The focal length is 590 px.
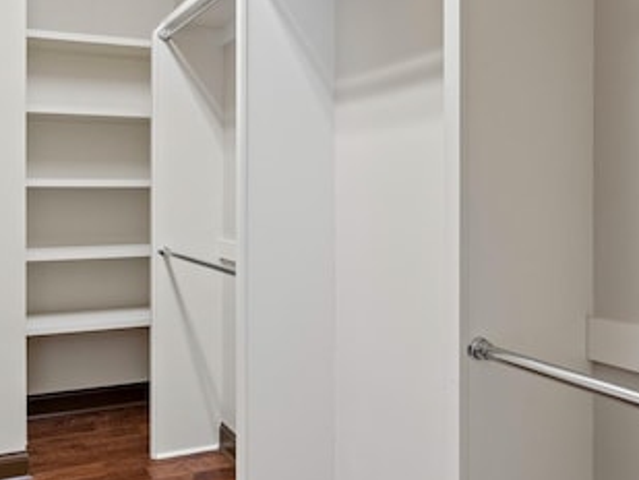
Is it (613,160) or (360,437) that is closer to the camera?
(613,160)

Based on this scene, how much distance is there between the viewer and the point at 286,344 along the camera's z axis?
1.82 m

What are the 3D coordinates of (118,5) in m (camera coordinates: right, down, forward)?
(-1.04, -1.22, 2.86)

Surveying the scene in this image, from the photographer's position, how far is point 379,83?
1682mm

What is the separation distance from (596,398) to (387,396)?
0.58 meters

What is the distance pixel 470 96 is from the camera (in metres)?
1.01

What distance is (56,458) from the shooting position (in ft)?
7.97

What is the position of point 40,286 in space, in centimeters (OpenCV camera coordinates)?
(-138, 24, 274)

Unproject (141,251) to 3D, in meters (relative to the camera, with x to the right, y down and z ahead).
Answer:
(-0.85, 0.06, 2.74)

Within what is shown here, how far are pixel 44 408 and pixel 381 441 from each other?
6.16ft

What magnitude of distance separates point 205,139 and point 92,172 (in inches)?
27.9

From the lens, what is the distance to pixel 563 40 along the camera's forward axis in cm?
114

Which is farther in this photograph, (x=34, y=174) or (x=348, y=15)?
(x=34, y=174)

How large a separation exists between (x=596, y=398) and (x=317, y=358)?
0.81 metres

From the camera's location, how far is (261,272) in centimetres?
176

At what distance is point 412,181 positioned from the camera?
63.0 inches

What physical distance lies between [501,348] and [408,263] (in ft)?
1.84

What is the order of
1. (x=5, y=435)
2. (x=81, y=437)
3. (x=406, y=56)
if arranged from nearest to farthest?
(x=406, y=56) < (x=5, y=435) < (x=81, y=437)

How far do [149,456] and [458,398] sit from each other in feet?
6.11

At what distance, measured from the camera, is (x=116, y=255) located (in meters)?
2.66

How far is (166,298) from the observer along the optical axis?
2.48m

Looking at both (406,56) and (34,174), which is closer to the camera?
(406,56)

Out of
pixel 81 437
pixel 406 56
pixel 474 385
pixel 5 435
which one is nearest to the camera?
pixel 474 385
